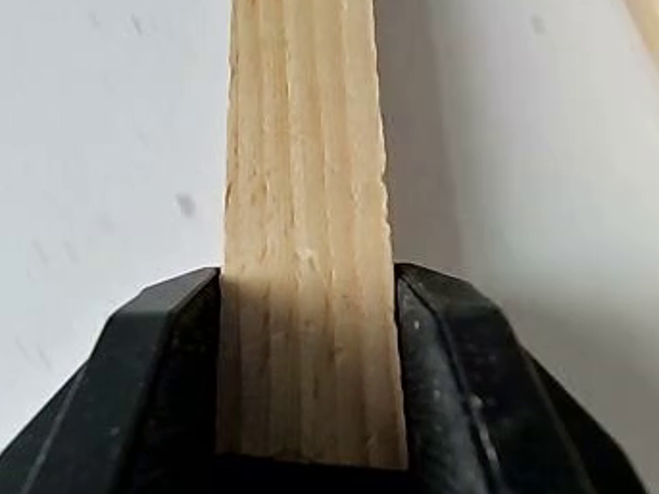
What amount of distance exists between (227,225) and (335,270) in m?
0.019

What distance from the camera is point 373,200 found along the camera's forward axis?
9.3 cm

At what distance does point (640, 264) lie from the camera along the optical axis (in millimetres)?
109

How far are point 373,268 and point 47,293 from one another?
64 mm

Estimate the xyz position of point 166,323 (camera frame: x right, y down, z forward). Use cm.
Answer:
(-2.0, 0.9, 6.9)

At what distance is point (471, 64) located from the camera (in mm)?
127

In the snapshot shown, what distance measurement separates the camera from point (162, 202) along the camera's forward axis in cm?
11.5

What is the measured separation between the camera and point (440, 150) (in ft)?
0.391

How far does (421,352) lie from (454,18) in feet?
0.289

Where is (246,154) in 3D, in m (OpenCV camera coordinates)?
(-0.014, -0.016, 0.097)

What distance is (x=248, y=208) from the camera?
9.3cm

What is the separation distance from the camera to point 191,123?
0.398ft

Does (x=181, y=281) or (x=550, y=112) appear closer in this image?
(x=181, y=281)

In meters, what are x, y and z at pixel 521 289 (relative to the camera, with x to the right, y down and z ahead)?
(0.035, 0.008, 0.108)

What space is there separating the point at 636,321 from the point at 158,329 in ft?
0.270

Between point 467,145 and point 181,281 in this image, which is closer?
point 181,281

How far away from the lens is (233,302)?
88 mm

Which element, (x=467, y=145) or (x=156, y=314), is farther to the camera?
(x=467, y=145)

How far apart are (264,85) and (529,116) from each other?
5.6cm

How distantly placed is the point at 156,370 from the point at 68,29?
0.101 m

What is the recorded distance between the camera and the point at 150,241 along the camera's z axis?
112 mm
